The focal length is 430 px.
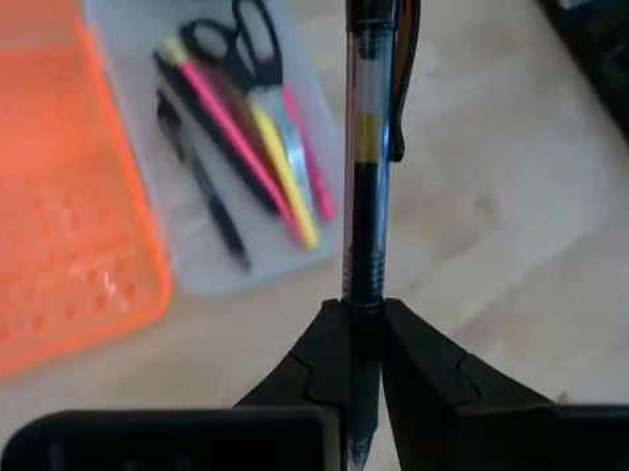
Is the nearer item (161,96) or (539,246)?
(161,96)

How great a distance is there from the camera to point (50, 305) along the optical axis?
0.804 ft

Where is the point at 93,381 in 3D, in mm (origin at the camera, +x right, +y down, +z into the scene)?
(-127, 84, 242)

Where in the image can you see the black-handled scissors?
(247, 30)

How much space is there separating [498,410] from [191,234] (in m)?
0.26

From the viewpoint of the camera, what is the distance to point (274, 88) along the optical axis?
316 millimetres

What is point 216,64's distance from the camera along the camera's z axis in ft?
1.00

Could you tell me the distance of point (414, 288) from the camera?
0.33 m

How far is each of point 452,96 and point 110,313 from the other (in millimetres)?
338

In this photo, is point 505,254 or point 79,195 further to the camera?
point 505,254

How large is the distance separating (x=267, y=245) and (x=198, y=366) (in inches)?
3.59

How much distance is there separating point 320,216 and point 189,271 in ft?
0.33

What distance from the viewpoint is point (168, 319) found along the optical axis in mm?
264

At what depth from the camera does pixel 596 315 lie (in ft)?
1.24

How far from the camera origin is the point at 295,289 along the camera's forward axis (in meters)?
0.29

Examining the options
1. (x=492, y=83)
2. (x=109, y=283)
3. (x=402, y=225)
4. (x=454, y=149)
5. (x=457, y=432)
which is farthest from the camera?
(x=492, y=83)

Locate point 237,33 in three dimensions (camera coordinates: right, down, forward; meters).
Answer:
(-0.057, -0.150, 0.316)

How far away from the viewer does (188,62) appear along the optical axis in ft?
1.01

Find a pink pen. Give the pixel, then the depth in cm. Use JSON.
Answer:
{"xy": [240, 148], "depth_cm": 30.2}
